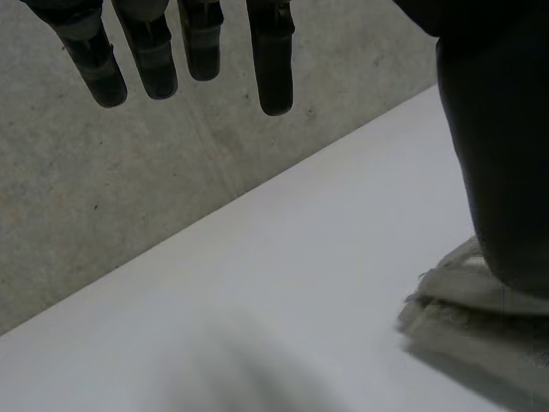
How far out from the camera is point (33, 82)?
538 millimetres

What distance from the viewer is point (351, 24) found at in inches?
30.80

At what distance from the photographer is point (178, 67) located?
2.055 feet

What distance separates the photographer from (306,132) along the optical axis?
0.761 metres

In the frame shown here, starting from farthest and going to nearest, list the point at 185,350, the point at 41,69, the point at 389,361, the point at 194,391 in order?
the point at 41,69, the point at 185,350, the point at 194,391, the point at 389,361

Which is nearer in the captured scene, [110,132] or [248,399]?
[248,399]

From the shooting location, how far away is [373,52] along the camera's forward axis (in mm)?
818

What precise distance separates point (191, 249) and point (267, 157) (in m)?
0.251

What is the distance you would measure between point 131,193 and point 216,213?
0.140m

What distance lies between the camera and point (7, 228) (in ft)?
1.788

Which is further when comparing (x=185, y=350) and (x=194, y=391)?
(x=185, y=350)

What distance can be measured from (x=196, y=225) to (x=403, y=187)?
34.9 centimetres

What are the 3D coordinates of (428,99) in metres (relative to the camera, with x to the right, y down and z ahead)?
(0.314, -0.217, 0.791)

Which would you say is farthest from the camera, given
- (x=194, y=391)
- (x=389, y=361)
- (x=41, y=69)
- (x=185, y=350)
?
(x=41, y=69)

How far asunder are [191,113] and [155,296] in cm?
31.9

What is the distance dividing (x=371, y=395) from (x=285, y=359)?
0.074m

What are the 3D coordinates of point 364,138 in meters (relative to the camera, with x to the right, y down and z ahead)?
(0.164, -0.123, 0.709)

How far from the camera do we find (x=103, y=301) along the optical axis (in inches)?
20.41

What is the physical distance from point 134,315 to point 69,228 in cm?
22.0

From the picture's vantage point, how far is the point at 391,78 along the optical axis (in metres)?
0.849

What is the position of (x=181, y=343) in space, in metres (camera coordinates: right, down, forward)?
(-0.085, 0.126, 0.353)

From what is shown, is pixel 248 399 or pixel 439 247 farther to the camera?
pixel 439 247

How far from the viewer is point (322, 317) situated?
1.002 feet
